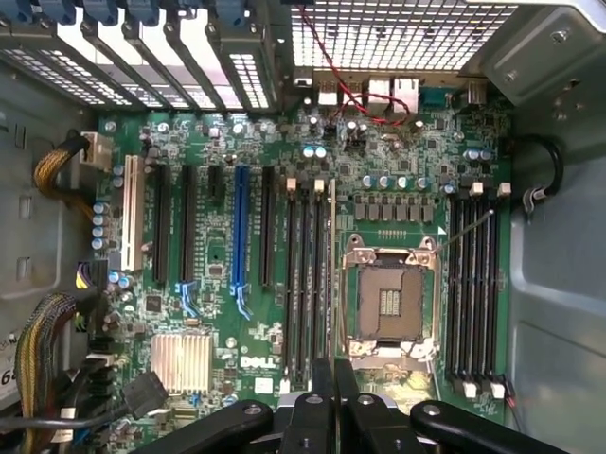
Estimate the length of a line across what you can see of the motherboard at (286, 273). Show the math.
Actual size ≈ 30.9 cm
Opposite edges: (107, 284), (507, 261)
Apparent size = √((507 − 107)² + (284 − 261)²) = 401 px
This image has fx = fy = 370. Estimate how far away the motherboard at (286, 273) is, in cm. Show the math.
Depth = focal length × actual size / apparent size = 370 × 30.9 / 401 = 28.5 cm
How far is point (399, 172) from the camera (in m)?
0.29
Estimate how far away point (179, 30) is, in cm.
18.3
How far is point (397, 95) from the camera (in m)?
0.26
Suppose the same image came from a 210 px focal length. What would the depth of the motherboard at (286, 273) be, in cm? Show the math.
Depth = focal length × actual size / apparent size = 210 × 30.9 / 401 = 16.2 cm
